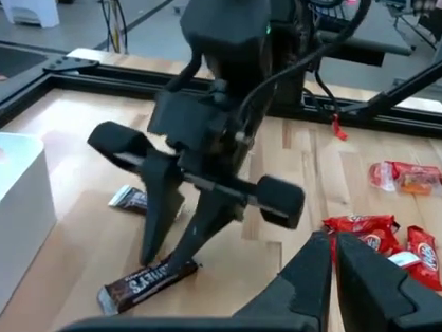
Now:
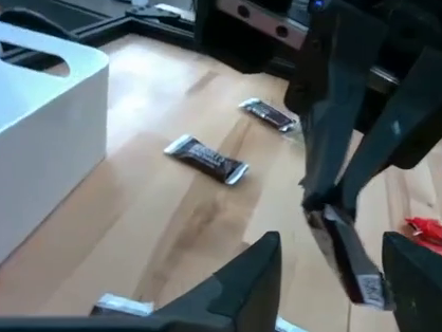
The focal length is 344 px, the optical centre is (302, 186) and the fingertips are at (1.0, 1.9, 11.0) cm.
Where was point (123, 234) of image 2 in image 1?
[87, 286]
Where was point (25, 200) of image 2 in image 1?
out of view
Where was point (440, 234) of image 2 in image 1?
[349, 228]
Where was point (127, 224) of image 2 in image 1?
[89, 278]
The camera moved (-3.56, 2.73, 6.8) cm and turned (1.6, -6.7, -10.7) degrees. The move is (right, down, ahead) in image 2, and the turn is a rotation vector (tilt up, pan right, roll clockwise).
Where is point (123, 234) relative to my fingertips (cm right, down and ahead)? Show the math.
In image 1: (87, 286)
Lens distortion: small
With the camera's turn undone = (87, 286) rotated by (-1.6, 6.7, 10.7) degrees = (124, 254)
Shift in y = 254 − 234 = 20 px
Pixels from centre = 254 − 186 = 68 px
Depth = (focal length × move down − pixels from centre × move ahead) / shift = (344 × 2.73 − 68 × 6.8) / 20 = (939.12 − 462.4) / 20 = 476.72 / 20 = 23.8 cm
Right of the camera ≈ -12.5 cm
Down from the camera ≈ 3.4 cm
From the fingertips = (right, down, depth) − fingertips = (-12.5, 3.4, 23.8) − (1.0, 1.9, 11.0) = (-13.5, 1.5, 12.8) cm
Between the fingers? no
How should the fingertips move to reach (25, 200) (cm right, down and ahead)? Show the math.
In image 1: out of view, so can't triangulate
Estimated depth ≈ 20.0 cm
Right of the camera ≈ -16.3 cm
Down from the camera ≈ 0.8 cm
From the fingertips = (right, down, depth) − fingertips = (-16.3, 0.8, 20.0) − (1.0, 1.9, 11.0) = (-17.3, -1.1, 9.0) cm
Between the fingers? no
